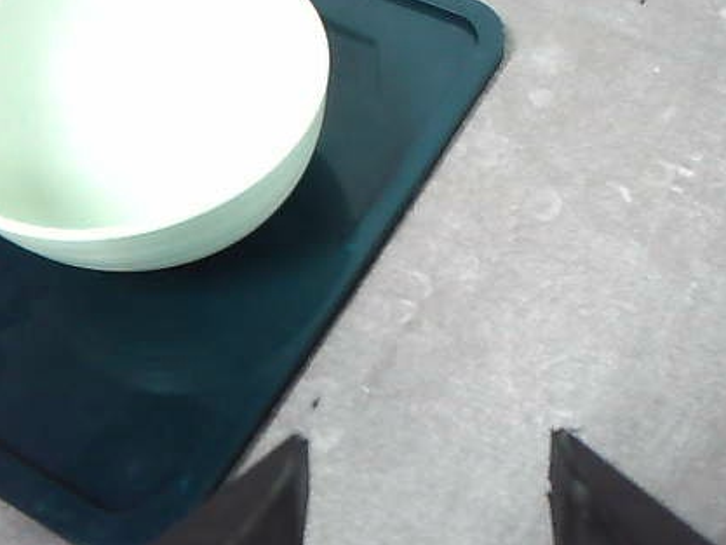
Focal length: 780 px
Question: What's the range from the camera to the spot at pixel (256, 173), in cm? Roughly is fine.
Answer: Somewhere near 24 cm.

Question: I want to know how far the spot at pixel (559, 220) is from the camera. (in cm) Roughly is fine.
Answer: It's about 30 cm away.

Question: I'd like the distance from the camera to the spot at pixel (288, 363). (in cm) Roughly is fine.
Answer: I'd estimate 27 cm.

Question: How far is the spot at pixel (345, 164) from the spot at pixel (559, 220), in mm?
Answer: Estimated: 87 mm.

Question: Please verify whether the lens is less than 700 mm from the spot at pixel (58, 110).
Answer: yep

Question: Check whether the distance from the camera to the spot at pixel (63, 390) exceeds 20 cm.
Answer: yep

